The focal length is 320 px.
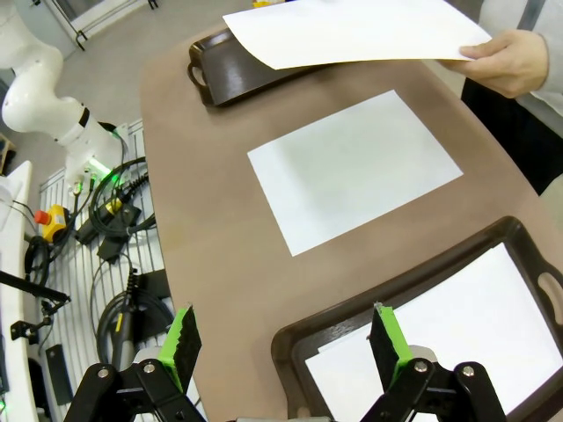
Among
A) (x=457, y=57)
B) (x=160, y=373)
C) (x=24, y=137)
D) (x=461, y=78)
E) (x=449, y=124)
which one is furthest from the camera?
(x=24, y=137)

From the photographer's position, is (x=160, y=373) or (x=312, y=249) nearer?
(x=160, y=373)

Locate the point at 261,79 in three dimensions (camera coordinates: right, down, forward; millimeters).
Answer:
(-47, -293, 614)

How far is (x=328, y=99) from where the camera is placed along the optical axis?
55.8cm

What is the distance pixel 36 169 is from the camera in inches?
86.03

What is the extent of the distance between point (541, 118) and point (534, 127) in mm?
43

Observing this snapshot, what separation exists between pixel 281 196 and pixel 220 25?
2.053 feet

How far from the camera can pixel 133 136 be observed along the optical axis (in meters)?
0.845

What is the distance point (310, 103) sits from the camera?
0.563 metres

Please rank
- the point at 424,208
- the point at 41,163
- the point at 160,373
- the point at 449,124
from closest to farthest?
the point at 160,373 < the point at 424,208 < the point at 449,124 < the point at 41,163

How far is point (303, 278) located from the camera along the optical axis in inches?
16.89

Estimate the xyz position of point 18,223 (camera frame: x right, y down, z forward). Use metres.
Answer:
(-0.836, 0.010, 0.743)

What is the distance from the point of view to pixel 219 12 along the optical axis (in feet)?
8.294

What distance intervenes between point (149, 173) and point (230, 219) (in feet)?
0.707

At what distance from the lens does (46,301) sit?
622mm

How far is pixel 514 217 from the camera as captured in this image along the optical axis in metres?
0.366

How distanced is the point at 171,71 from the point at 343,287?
2.191 feet

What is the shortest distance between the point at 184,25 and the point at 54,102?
8.617 feet

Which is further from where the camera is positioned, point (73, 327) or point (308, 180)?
point (73, 327)

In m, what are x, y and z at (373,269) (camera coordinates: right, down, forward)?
(0.120, 0.066, 0.413)

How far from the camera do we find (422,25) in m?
0.325

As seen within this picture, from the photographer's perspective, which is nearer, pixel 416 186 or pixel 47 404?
pixel 416 186

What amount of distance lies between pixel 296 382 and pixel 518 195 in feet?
1.419
